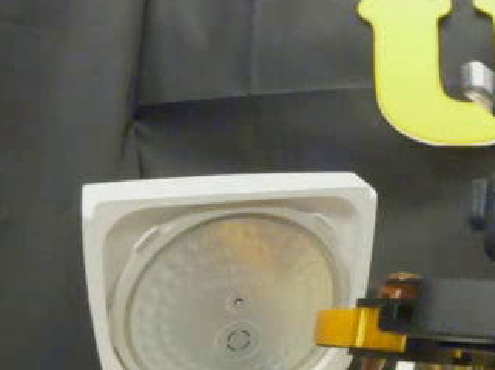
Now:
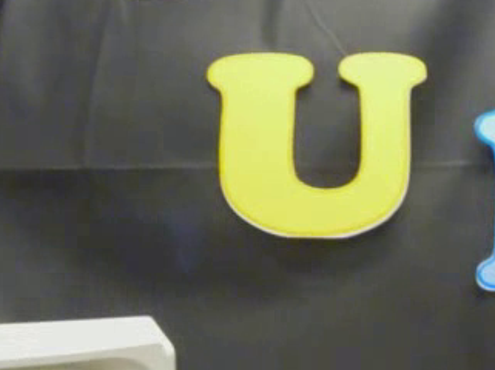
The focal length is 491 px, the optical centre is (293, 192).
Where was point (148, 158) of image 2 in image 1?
[311, 82]
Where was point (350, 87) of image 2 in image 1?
[485, 16]
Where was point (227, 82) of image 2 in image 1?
[376, 15]
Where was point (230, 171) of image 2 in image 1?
[385, 91]
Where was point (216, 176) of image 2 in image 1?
[373, 95]
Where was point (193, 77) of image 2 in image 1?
[345, 13]
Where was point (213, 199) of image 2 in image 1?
[372, 115]
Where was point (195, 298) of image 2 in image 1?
hidden
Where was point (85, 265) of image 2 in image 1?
hidden
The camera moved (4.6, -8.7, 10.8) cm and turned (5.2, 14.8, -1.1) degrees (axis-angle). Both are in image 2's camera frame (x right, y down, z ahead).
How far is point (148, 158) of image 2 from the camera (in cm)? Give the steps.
Same point in image 1: (311, 82)
Lens distortion: too large to triangulate
Depth ≈ 79.2 cm
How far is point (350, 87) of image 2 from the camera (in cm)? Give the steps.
Same point in image 1: (485, 16)
Lens distortion: too large to triangulate
Depth ≈ 78.0 cm
